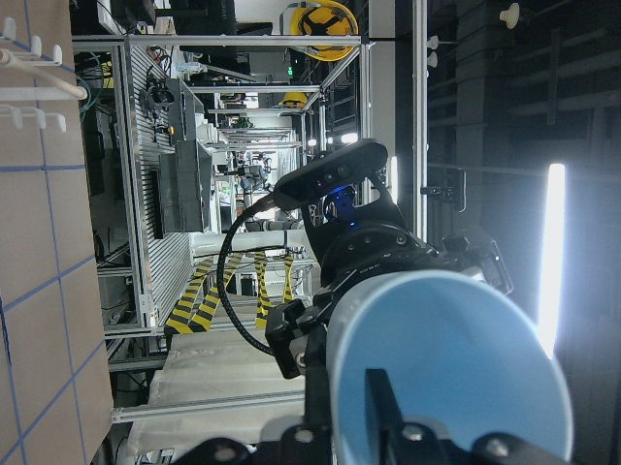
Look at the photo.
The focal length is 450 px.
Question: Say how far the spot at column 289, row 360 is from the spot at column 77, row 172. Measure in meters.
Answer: 1.09 m

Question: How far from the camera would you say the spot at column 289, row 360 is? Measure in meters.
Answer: 0.24 m

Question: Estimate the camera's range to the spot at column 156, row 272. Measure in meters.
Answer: 1.95 m

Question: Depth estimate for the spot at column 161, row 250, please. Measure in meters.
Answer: 2.06 m

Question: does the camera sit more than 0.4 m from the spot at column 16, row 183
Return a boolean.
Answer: true

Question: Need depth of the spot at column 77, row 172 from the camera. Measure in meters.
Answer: 1.13 m

